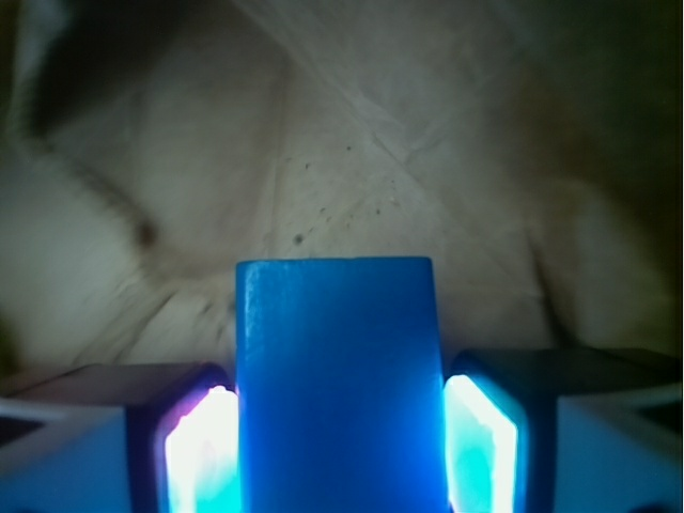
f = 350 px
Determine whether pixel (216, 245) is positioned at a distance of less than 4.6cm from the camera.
no
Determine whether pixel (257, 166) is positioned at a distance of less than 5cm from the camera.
no
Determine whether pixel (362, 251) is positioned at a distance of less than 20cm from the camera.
yes
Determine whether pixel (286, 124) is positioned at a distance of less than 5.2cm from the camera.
no
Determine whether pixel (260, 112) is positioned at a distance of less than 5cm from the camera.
no
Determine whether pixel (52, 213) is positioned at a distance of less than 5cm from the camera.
no
